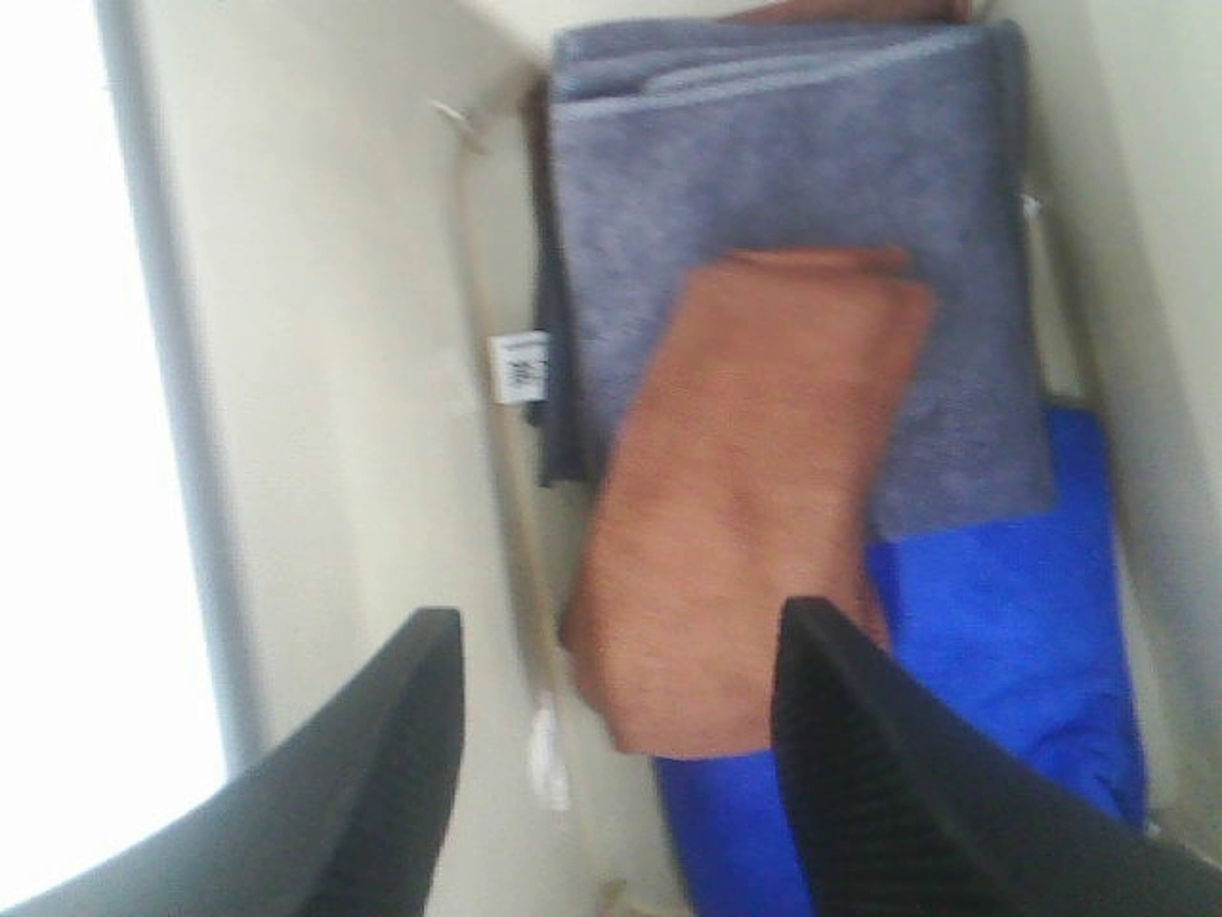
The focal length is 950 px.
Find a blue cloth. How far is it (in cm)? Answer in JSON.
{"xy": [1011, 629], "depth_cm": 34.6}
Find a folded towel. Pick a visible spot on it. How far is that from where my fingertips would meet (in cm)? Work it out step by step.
Where the fingertips would meet: at (612, 674), depth ≈ 12.0 cm
Folded towel: at (753, 461), depth ≈ 31.7 cm
Forward = object depth - fingertip depth = 31.7 - 12.0 = 19.7 cm
Right of the fingertips ≈ 4.7 cm
Down from the fingertips ≈ -1.9 cm
Straight-line distance = √(forward² + right² + down²) = √(19.7² + 4.7² + (-1.9)²) = 20.3 cm
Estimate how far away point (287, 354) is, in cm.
25.9
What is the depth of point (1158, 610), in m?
0.35
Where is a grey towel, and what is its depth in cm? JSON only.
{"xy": [764, 151], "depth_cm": 35.5}
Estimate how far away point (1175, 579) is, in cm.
33.6
